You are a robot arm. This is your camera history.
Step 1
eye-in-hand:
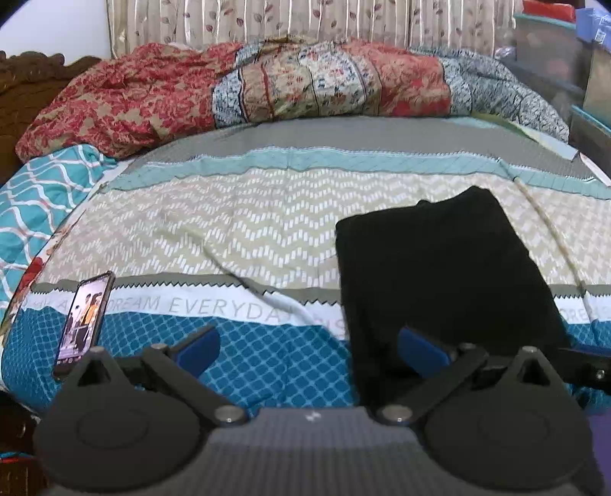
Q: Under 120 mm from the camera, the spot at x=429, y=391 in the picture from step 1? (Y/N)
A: Y
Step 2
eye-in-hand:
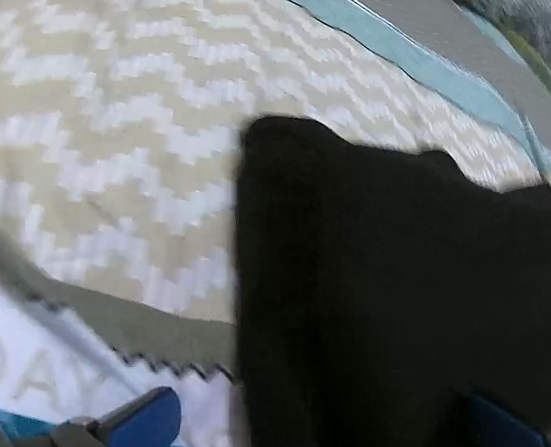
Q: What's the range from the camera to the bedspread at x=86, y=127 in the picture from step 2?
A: 161 mm
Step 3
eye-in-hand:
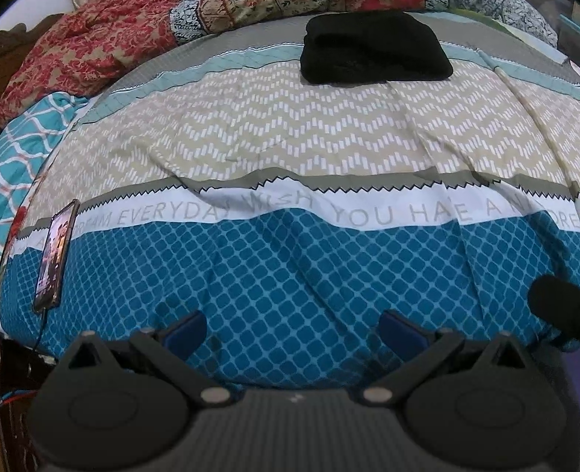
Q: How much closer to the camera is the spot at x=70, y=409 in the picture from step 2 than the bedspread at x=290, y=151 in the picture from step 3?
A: 159 mm
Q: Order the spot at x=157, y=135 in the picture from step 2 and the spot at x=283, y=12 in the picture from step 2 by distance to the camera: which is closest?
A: the spot at x=157, y=135 in the picture from step 2
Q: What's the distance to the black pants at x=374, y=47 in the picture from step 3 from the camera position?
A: 296 mm
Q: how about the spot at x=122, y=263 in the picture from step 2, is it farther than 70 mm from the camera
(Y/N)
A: Y
